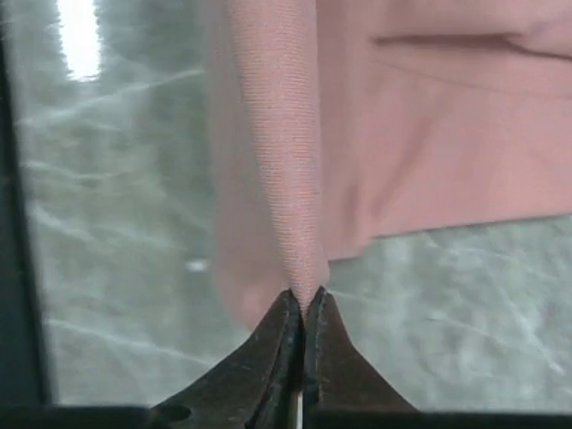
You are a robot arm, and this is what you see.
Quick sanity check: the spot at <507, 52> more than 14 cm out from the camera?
yep

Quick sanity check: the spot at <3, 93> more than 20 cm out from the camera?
yep

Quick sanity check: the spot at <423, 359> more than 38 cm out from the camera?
nope

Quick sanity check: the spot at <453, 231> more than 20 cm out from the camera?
yep

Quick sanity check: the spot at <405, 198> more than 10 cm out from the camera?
yep

